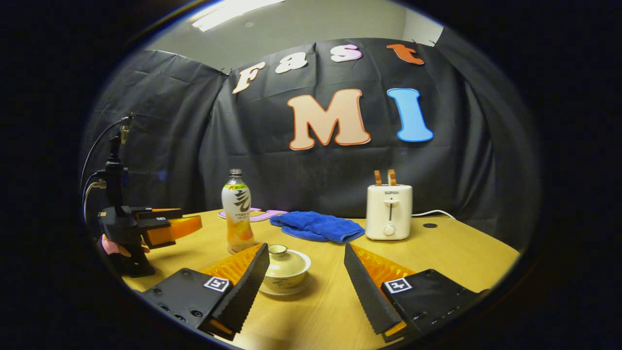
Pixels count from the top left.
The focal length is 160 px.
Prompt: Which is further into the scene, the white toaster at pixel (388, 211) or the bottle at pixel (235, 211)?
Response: the white toaster

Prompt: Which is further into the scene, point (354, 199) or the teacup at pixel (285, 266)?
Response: point (354, 199)

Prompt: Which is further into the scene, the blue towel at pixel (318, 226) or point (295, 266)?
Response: the blue towel at pixel (318, 226)

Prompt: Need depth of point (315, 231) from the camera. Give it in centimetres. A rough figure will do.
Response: 45 centimetres

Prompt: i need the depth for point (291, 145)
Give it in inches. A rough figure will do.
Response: 30 inches

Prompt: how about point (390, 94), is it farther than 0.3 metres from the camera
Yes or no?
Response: yes

